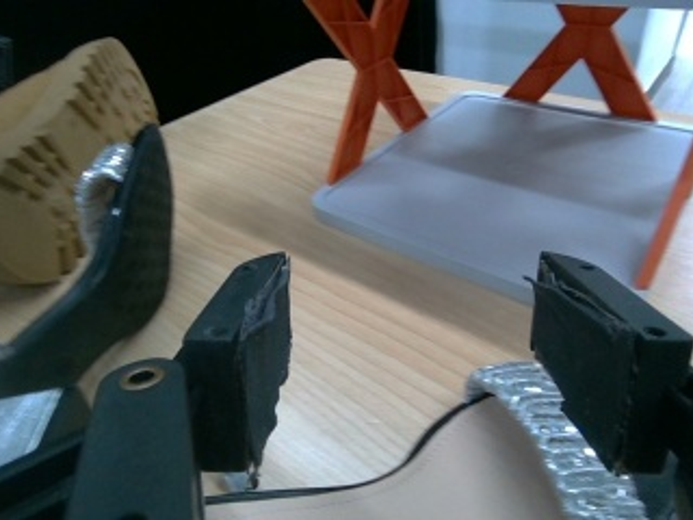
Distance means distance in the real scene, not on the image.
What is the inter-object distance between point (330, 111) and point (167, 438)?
1.673 feet

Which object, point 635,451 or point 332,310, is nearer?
point 635,451

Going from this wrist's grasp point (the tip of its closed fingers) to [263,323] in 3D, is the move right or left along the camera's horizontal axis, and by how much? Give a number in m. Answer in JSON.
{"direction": "left", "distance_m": 0.029}

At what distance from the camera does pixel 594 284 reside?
0.273 ft

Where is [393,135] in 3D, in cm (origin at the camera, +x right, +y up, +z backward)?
(4.7, 12.4, -46.5)

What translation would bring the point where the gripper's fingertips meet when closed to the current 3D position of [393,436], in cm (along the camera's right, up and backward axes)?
(0.7, -7.7, -11.0)

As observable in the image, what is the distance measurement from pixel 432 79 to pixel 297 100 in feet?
0.546

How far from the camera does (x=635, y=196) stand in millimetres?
323

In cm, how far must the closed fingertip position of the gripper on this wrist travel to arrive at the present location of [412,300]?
18.0

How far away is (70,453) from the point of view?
2.75 inches

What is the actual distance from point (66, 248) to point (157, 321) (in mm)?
108

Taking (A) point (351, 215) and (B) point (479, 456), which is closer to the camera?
(B) point (479, 456)

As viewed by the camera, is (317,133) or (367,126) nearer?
(367,126)

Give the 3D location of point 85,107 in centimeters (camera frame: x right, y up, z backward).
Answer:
(-21.1, 12.4, -39.2)

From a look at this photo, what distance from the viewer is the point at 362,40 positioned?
0.350m

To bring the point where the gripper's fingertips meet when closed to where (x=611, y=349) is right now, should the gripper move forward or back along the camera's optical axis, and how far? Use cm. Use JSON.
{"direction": "back", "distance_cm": 4.0}

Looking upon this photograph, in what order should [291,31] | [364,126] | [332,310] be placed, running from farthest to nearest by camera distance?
[291,31] > [364,126] > [332,310]

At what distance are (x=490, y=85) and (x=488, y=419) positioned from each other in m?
0.439

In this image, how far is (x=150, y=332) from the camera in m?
0.299

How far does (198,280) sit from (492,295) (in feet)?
0.647

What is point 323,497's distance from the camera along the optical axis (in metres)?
0.204

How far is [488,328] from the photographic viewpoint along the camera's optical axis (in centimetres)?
26.4

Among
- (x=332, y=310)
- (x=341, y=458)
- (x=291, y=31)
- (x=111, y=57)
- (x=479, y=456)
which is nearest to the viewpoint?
(x=479, y=456)

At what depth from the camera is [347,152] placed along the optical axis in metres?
0.385

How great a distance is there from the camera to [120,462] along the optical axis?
0.053m

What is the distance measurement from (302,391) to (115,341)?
0.388 feet

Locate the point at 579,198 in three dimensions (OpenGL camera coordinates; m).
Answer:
(0.169, 0.045, -0.331)
